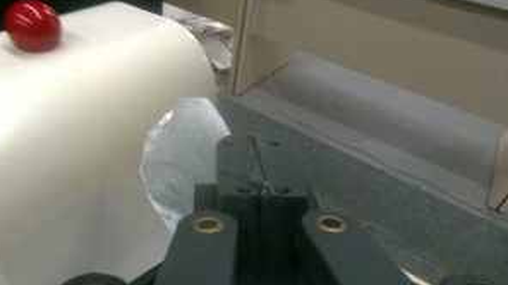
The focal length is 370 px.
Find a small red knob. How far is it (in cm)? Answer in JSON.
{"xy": [31, 23], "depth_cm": 17.8}
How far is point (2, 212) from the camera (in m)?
0.141
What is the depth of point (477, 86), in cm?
126.8
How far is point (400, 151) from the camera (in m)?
1.639
